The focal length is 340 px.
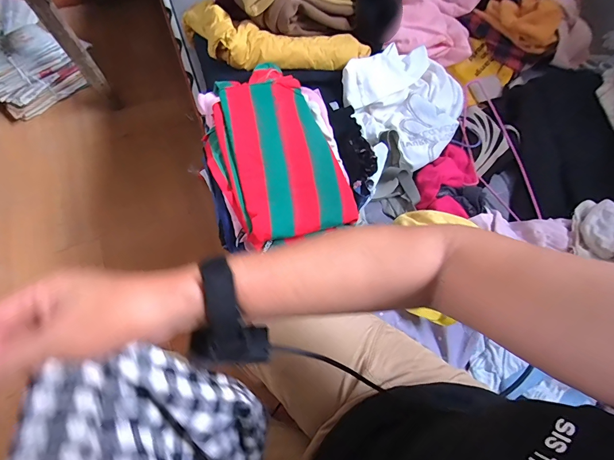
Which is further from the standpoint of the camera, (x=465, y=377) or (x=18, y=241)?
(x=18, y=241)

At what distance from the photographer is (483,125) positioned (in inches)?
29.26

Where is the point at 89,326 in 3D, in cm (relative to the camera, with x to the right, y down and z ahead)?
(-14.7, 6.5, 23.1)

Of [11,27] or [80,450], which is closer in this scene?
[80,450]

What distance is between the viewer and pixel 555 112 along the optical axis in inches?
28.54

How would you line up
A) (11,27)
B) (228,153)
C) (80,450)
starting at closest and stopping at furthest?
(80,450), (228,153), (11,27)

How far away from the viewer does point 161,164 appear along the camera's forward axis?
3.943 feet

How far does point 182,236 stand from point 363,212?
72.9 centimetres

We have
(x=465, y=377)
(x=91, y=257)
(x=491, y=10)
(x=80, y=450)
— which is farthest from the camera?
(x=91, y=257)

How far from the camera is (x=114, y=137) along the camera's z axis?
125.5 centimetres

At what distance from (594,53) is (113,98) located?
1.511 meters

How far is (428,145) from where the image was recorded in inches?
27.58

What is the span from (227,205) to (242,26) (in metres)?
0.389

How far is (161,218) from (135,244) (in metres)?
0.120

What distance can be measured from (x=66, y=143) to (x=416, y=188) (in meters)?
1.290

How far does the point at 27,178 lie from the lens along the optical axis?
4.032 feet

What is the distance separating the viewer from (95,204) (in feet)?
3.886

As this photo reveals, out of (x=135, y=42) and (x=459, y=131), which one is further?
(x=135, y=42)

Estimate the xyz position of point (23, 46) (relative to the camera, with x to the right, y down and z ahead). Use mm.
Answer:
(-1039, -673, 1244)

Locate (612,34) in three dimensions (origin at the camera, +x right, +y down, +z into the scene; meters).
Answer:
(0.764, -0.490, 0.831)

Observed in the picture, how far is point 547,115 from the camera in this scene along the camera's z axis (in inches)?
28.65

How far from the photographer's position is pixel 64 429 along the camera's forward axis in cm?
23.3

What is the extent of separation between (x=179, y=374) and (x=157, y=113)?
46.40 inches
